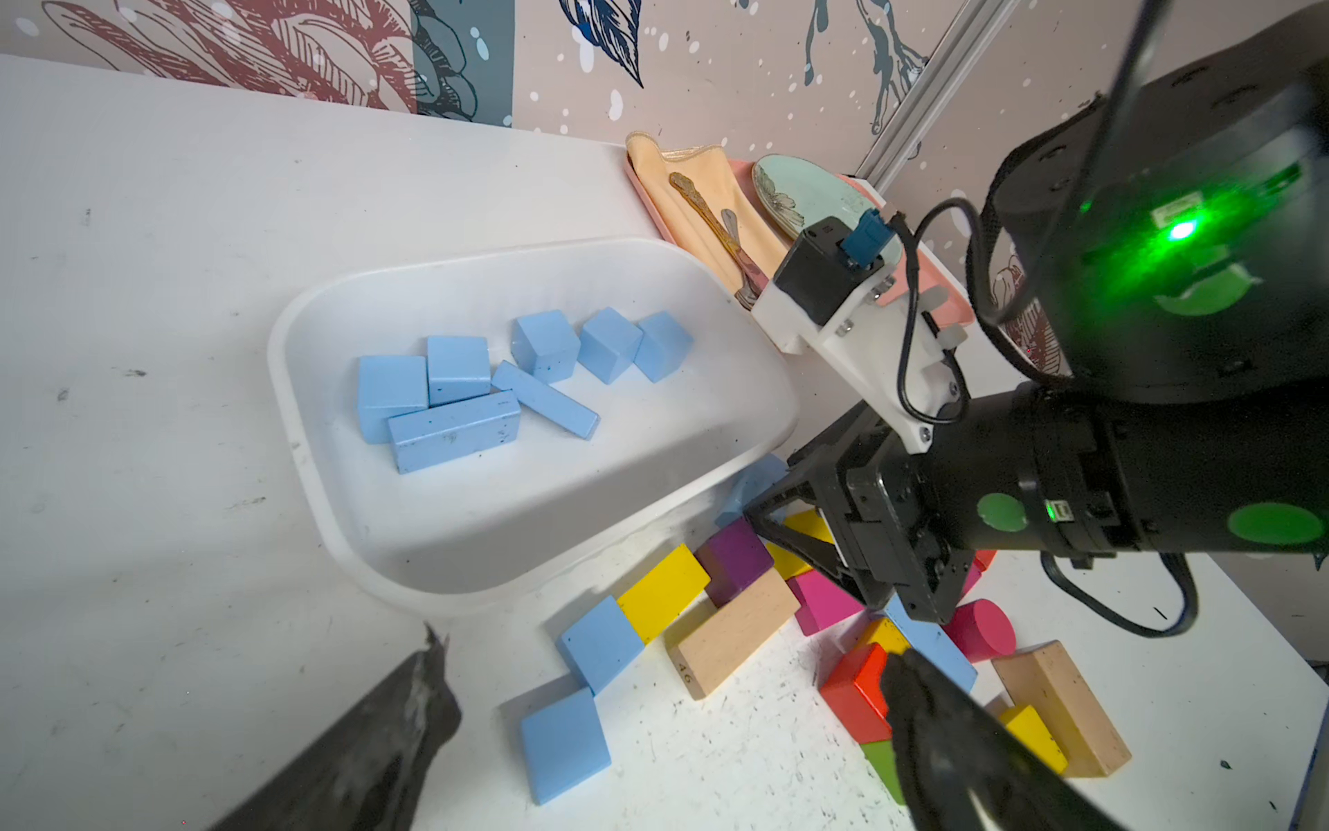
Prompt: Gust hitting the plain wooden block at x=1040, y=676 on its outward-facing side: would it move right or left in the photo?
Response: Left.

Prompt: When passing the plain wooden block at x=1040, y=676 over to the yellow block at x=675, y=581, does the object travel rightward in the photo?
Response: No.

